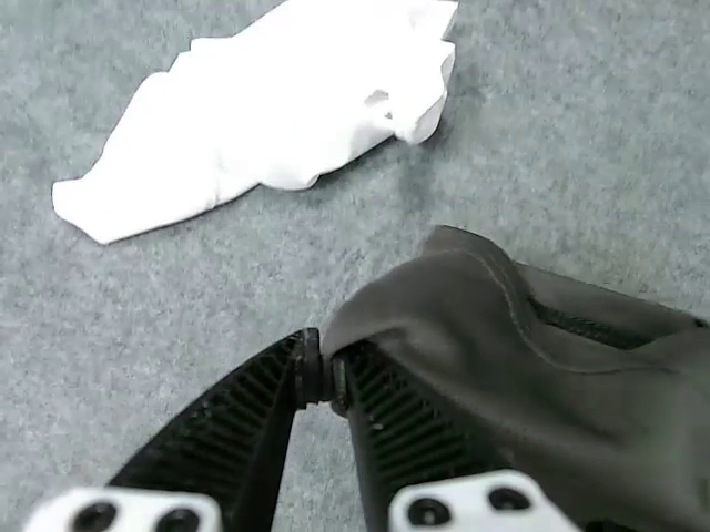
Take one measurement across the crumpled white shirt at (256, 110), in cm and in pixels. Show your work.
True span ≈ 10.4 cm
Edges: (227, 37), (288, 188)
Span in pixels = √((288 − 227)² + (188 − 37)²) = 163 px
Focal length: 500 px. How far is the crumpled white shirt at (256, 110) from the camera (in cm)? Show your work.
Depth = focal length × true span ÷ span in pixels = 500 × 10.4 ÷ 163 = 31.9 cm
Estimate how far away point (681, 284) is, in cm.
30.9
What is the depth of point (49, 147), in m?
0.333
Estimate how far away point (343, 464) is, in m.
0.305
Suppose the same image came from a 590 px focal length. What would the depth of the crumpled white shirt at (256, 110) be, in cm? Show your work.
Depth = focal length × true span ÷ span in pixels = 590 × 10.4 ÷ 163 = 37.6 cm
